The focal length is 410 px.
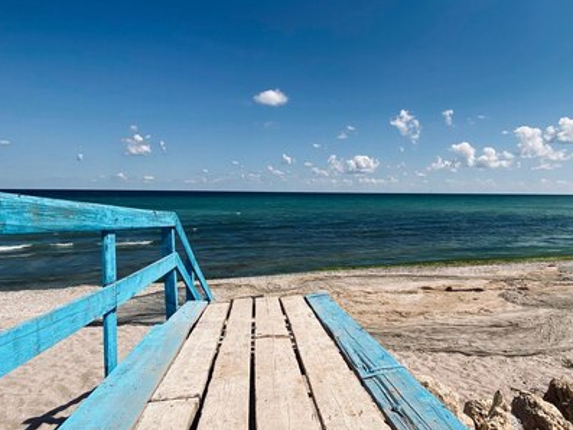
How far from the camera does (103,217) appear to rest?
9.39 feet

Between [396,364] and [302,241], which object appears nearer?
[396,364]

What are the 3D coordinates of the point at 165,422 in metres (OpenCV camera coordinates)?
(-0.56, 0.99, 2.05)

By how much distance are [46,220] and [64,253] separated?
24551 millimetres

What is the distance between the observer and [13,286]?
16720 mm

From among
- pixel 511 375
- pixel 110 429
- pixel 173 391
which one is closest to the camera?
pixel 110 429

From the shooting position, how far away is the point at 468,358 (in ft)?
24.0

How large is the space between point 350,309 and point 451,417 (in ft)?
31.3

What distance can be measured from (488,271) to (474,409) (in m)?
13.6

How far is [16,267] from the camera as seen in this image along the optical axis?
2048 cm

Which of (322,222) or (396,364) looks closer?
(396,364)

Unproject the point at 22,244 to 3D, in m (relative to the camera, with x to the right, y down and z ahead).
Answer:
(-16.70, 1.97, 29.14)

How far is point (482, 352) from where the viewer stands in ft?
24.8

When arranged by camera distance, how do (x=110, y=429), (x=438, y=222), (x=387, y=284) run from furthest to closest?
(x=438, y=222), (x=387, y=284), (x=110, y=429)

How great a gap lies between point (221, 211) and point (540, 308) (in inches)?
2354

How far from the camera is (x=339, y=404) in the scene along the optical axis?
2.11m

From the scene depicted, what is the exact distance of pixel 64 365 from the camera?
25.3 ft

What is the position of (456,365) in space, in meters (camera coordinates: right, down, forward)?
(3.06, 2.71, 6.99)

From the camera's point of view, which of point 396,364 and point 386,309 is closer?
point 396,364

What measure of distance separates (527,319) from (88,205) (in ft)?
34.0

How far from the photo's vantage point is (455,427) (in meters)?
1.74

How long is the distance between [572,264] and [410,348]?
45.7 feet

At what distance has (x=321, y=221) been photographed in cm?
4514
